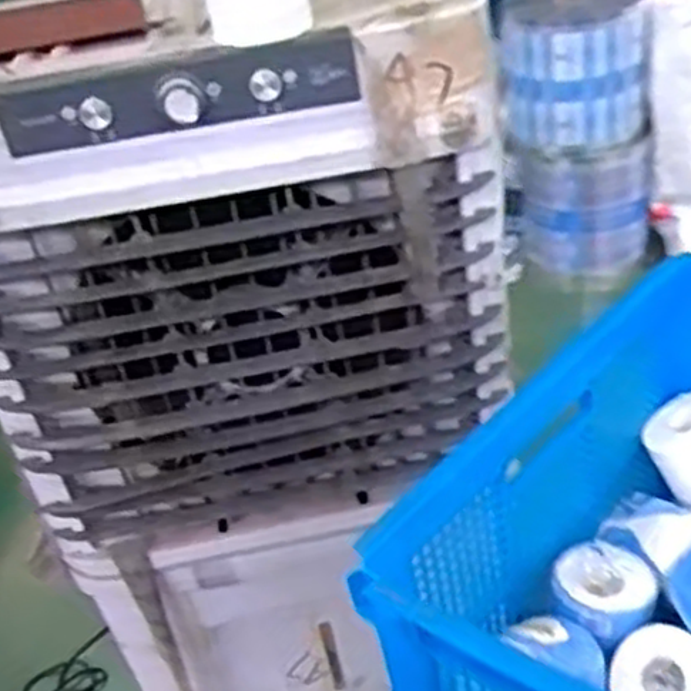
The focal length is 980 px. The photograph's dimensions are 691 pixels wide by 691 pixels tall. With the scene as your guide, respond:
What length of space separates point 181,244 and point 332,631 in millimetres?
701

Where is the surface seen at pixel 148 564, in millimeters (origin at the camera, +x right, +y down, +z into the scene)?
(-276, 310, 1379)

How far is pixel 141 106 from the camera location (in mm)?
1126

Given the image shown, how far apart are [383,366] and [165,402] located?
28.7 cm

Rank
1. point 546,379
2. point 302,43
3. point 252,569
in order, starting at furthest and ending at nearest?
point 252,569
point 302,43
point 546,379

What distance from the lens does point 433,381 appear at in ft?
4.397

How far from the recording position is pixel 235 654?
1546mm

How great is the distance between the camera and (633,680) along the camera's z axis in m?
0.877

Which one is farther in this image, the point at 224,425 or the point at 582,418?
the point at 224,425

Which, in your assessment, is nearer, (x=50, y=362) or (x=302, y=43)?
(x=302, y=43)

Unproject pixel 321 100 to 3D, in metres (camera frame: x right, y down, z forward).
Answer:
(-0.023, -0.264, 1.140)

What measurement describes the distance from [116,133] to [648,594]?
0.746 m

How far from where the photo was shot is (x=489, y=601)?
3.002 ft

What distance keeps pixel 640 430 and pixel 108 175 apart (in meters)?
0.648

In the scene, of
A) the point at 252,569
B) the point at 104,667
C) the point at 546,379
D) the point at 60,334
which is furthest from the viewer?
the point at 104,667

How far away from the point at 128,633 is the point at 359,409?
0.511 m

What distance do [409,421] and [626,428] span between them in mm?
397

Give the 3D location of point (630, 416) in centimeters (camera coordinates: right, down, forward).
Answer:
(30.6, 7.6, 103.3)

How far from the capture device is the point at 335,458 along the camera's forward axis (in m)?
1.385

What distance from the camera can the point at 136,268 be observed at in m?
1.204

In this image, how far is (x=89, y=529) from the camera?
52.95 inches

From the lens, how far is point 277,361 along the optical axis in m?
1.306

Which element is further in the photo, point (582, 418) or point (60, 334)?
point (60, 334)
